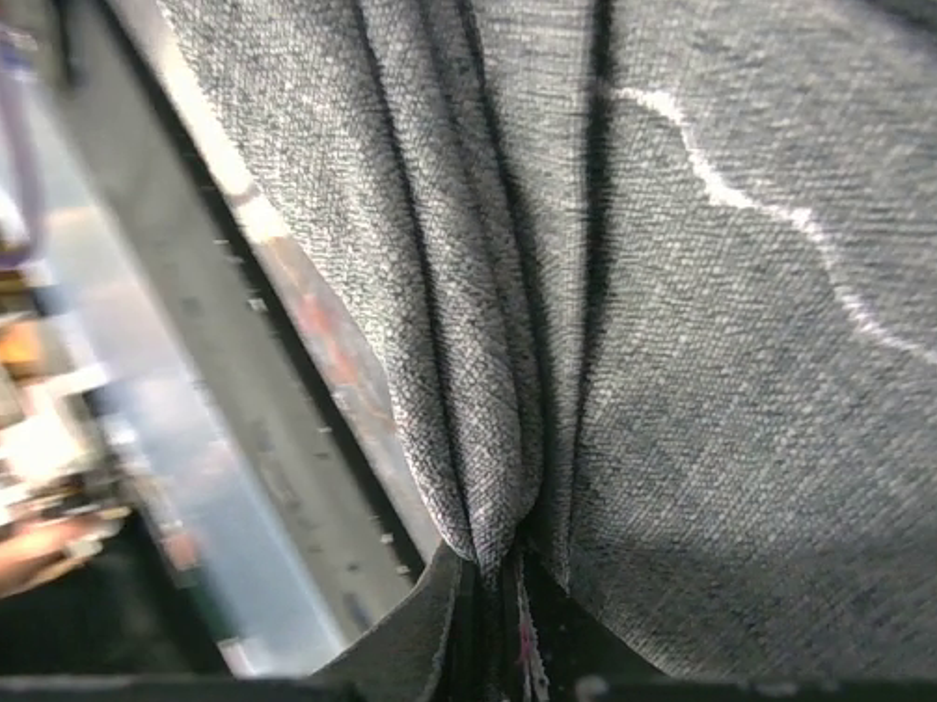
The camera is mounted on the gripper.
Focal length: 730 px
### Is the cloth at pixel (719,285) left or right of the robot hand?
right

